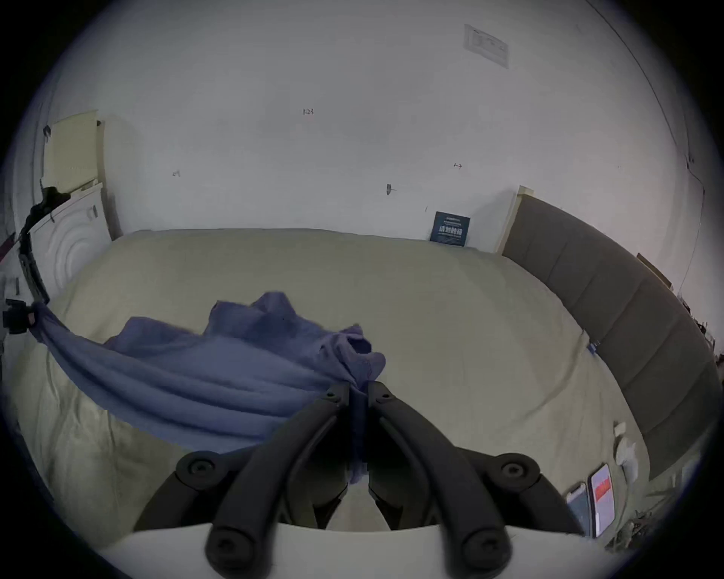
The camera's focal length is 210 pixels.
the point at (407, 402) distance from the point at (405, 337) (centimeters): 13
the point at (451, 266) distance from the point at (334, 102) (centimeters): 73
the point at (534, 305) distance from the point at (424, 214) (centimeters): 56
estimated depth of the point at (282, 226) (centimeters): 85
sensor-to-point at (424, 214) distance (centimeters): 85
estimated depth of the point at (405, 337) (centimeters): 39
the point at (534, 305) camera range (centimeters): 49
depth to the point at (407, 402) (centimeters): 28
